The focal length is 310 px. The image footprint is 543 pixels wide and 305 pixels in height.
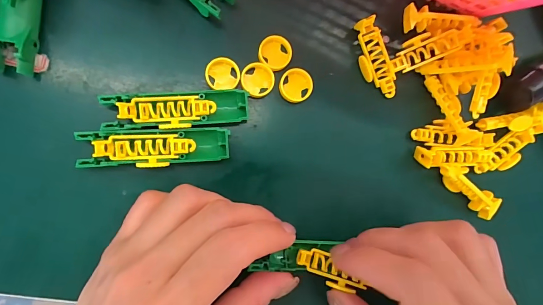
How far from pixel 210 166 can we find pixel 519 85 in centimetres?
19.4

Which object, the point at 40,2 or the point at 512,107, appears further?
the point at 512,107

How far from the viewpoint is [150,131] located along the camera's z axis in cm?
16.7

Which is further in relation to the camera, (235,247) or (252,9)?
(252,9)

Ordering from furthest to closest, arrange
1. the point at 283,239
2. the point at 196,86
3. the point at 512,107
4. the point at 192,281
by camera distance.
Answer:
the point at 512,107
the point at 196,86
the point at 283,239
the point at 192,281

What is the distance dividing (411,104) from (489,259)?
97mm

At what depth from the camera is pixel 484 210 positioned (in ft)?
0.65

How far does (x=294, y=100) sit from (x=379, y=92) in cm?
5.5

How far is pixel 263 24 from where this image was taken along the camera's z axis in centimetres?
18.9

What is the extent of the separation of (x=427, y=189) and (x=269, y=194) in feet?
0.35

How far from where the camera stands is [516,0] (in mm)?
165

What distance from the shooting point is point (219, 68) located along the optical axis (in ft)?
0.60

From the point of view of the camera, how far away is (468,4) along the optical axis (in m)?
0.19

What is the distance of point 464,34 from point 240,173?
152 mm

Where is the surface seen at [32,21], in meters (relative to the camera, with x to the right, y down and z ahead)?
(-0.124, -0.068, 0.162)

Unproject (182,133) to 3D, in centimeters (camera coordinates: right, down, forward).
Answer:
(-4.8, -1.0, 17.1)

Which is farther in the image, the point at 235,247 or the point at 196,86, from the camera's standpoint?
the point at 196,86

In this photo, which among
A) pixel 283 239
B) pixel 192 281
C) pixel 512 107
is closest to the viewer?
pixel 192 281

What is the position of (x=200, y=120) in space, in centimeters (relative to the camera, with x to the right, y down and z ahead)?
(-3.9, -1.7, 17.2)

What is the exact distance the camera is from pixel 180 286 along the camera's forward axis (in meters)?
0.12

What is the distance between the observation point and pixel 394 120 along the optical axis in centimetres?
19.9

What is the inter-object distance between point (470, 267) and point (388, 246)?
3.6cm

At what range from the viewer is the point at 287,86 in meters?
0.19
